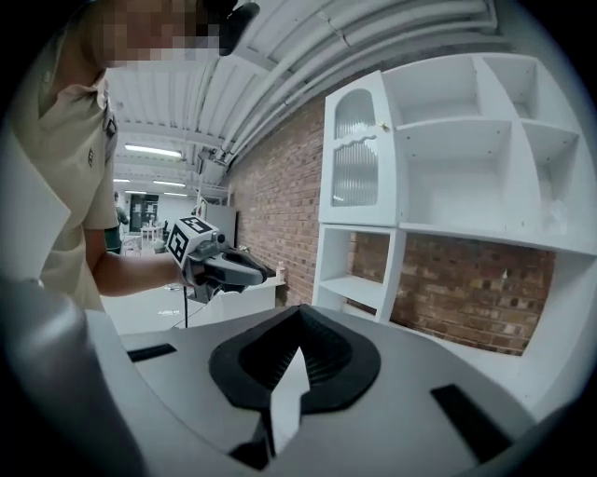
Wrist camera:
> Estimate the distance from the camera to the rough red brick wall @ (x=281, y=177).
4.6 ft
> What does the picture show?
A fisheye view from a gripper shows a person in a light shirt holding a device with black-and-white markers, beside a mostly empty white shelving unit against a brick wall.
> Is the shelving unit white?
Yes, it is
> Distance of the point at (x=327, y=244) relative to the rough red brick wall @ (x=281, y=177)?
3.6 ft
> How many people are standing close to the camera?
Just one
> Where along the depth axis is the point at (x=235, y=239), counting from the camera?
7.8 ft
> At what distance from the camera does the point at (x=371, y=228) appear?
1.4 ft
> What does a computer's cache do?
It keeps frequently used data close at hand so it can be accessed faster.
